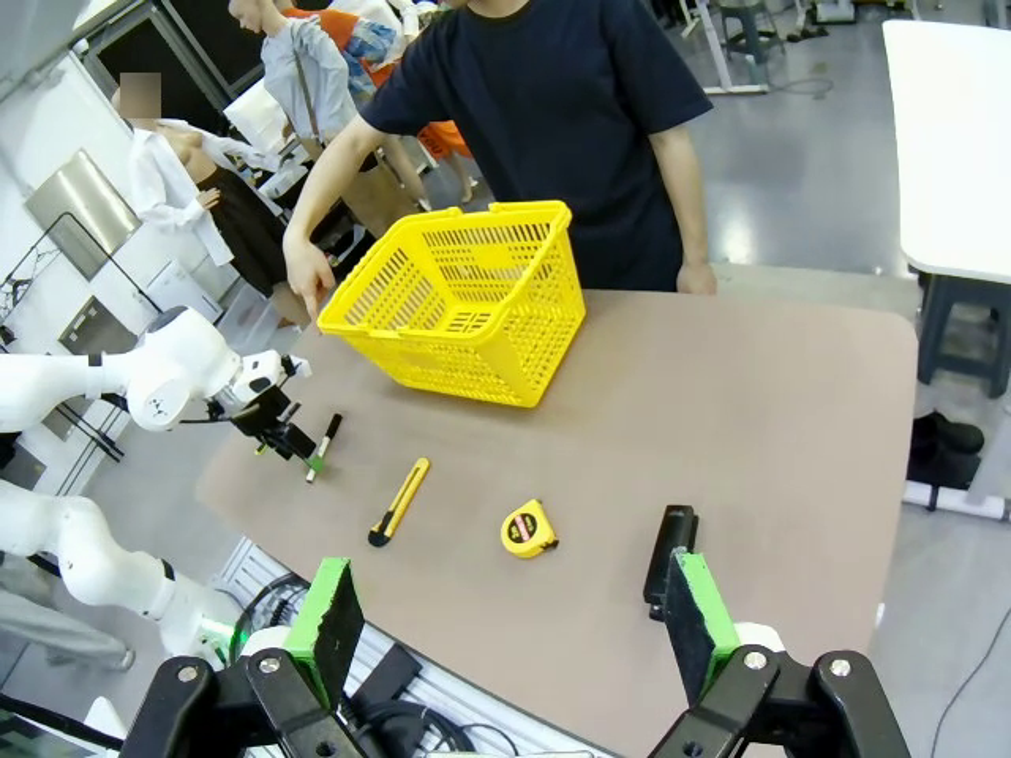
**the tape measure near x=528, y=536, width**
58 mm.

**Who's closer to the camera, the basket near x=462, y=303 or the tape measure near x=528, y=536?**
The tape measure.

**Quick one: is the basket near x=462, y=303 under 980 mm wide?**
Yep.

